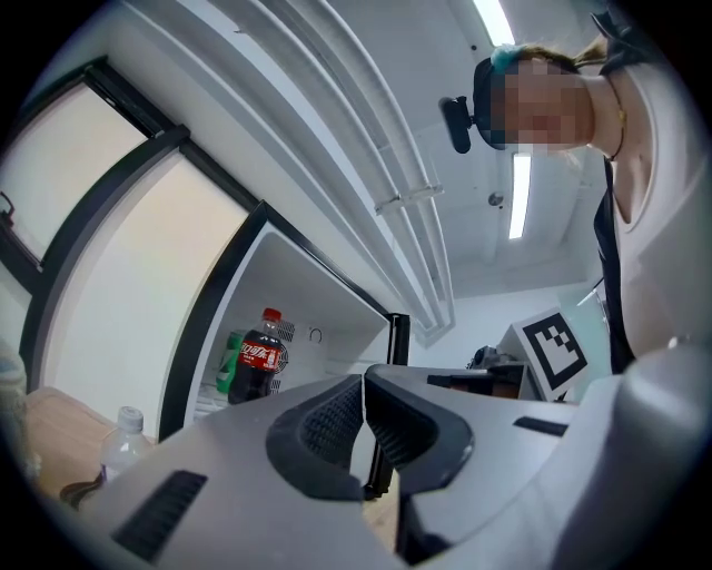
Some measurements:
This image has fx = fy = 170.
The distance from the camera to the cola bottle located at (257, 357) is 0.206 m.
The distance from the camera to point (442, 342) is 2.622 m.
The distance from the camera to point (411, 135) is 0.626 m.
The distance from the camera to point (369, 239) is 1.328 m.
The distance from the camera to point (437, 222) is 1.032 m.
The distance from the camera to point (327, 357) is 0.490 m.
